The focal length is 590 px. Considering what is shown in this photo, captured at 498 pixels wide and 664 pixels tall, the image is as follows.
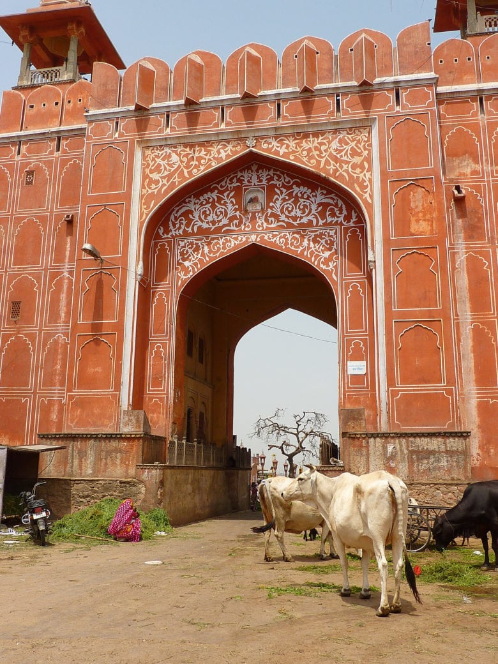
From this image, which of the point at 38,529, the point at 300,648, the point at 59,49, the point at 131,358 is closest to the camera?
the point at 300,648

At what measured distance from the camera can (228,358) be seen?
66.1 ft

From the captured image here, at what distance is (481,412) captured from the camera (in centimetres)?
1198

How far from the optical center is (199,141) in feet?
46.8

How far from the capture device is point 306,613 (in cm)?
497

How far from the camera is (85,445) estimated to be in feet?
41.0

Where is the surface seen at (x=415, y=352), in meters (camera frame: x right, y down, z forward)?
(3.39, 0.42, 11.97)

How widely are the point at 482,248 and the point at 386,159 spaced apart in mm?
2873

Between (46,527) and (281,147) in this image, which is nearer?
(46,527)

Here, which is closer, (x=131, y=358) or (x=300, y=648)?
(x=300, y=648)

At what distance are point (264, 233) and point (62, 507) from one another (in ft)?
24.7

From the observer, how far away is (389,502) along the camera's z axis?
5.14 metres

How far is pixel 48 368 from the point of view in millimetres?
14375

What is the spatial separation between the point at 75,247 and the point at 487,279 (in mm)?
9839

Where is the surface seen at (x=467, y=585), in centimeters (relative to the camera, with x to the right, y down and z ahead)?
(235, 273, 633)

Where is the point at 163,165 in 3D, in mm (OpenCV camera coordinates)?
(-2091, -4064, 14297)

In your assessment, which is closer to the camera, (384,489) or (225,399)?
(384,489)

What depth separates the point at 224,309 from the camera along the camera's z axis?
20.8 m

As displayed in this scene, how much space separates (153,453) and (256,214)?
6066 millimetres

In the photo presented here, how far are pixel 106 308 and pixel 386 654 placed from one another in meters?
10.9

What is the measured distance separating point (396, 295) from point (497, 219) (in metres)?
2.98

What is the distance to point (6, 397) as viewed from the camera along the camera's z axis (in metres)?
14.4

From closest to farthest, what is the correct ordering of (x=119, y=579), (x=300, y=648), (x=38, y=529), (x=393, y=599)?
(x=300, y=648) → (x=393, y=599) → (x=119, y=579) → (x=38, y=529)
